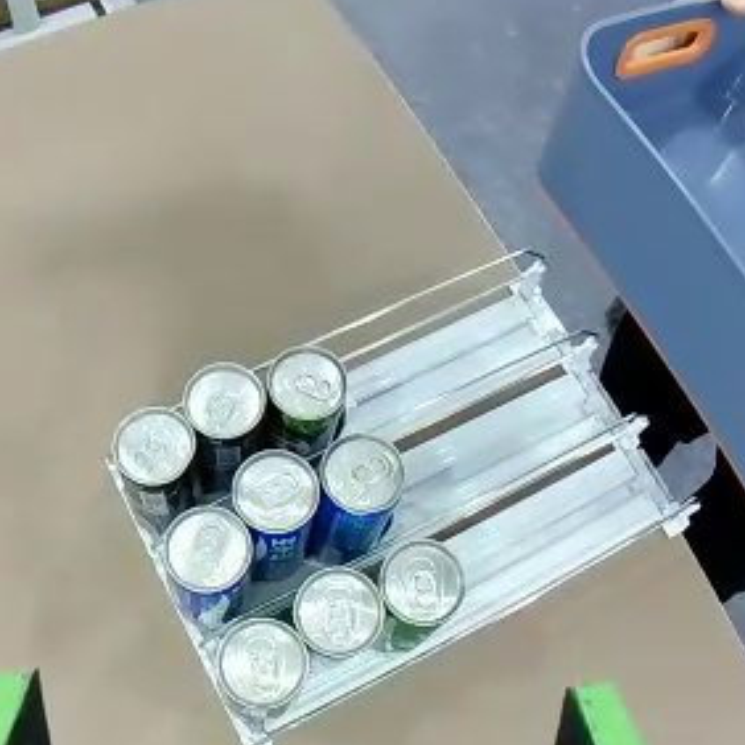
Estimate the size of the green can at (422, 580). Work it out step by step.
Real size ≈ 5.6 cm
Edge pixels: (419, 543), (427, 638)
Size in pixels = sqrt((427 - 419)^2 + (638 - 543)^2) = 95 px
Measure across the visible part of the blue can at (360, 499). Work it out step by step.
Real size ≈ 4.2 cm
Edge pixels: (324, 495), (395, 504)
Size in pixels = sqrt((395 - 324)^2 + (504 - 495)^2) = 72 px
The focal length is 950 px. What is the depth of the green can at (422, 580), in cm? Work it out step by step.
Distance = focal length * real size / size in pixels = 950 * 5.6 / 95 = 56.0 cm
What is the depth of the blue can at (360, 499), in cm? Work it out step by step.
Distance = focal length * real size / size in pixels = 950 * 4.2 / 72 = 55.4 cm
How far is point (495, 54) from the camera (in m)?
1.985
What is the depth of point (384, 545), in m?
0.683
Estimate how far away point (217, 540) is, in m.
0.543
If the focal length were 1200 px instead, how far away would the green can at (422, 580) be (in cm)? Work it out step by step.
Distance = focal length * real size / size in pixels = 1200 * 5.6 / 95 = 70.7 cm
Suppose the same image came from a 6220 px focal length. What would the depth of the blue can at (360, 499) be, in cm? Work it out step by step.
Distance = focal length * real size / size in pixels = 6220 * 4.2 / 72 = 362.8 cm
